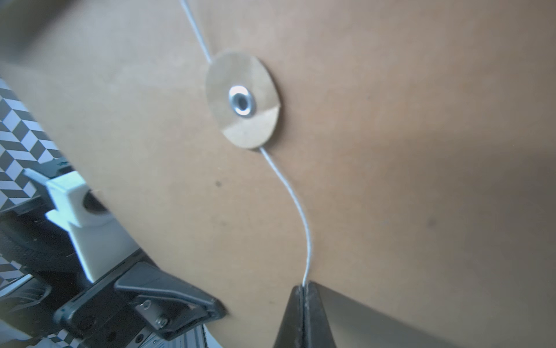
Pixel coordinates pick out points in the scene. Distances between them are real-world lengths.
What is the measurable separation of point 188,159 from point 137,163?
0.036 meters

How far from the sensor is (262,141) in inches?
2.50

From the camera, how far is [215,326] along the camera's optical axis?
161 mm

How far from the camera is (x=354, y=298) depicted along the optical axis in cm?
8.1

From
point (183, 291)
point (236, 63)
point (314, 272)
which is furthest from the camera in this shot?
point (183, 291)

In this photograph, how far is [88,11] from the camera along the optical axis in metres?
0.068

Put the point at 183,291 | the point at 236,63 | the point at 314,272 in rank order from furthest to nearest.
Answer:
the point at 183,291
the point at 314,272
the point at 236,63

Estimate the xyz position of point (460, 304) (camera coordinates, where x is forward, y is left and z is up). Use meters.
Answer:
(0.064, -0.057, -0.038)

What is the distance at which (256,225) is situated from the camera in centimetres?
8.5

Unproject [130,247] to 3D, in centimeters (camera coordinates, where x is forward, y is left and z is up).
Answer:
(15.6, 12.5, -5.1)

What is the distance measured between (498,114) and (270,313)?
0.424 ft

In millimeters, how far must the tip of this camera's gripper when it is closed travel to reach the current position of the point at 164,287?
99

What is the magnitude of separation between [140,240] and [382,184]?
0.158m

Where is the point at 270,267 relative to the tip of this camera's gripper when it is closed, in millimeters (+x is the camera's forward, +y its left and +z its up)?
(0, 13, 11)

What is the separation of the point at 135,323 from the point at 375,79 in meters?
0.224

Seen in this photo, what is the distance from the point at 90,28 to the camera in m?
0.071

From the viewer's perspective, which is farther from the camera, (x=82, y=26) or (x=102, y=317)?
(x=102, y=317)

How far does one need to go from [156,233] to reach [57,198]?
0.209 feet

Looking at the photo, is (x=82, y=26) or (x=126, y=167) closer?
(x=82, y=26)

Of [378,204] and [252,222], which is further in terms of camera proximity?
[252,222]

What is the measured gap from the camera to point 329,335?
0.201 feet

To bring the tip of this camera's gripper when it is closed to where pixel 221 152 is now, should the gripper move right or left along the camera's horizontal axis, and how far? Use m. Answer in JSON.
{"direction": "left", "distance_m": 0.030}

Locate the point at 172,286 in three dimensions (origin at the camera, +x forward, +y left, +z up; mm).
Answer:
(134, 79, -69)

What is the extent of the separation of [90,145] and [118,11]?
7.3cm

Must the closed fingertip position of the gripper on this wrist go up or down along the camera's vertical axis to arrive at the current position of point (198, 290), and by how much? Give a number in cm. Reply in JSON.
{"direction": "down", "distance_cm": 2.0}

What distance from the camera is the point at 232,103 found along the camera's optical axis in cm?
6.2

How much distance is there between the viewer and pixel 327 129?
0.183ft
